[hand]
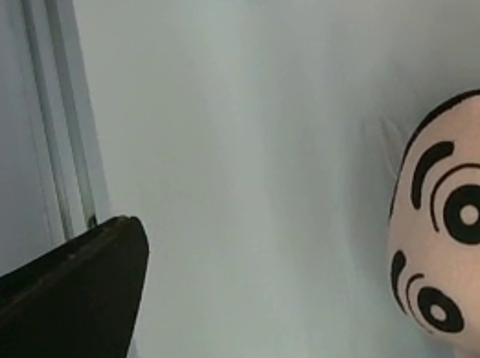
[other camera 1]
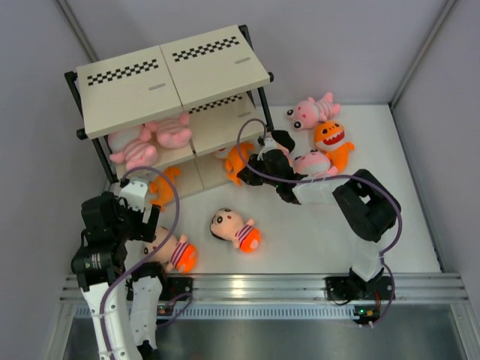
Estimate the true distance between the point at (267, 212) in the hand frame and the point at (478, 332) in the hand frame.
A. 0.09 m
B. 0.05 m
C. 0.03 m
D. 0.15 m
D.

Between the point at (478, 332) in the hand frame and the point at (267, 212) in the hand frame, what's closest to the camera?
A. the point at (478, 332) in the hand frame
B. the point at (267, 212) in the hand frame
A.

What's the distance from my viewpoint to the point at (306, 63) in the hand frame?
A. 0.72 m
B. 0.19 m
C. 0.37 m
C.

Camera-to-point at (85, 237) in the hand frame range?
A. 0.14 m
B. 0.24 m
A.

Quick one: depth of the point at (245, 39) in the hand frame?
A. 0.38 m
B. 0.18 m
A.

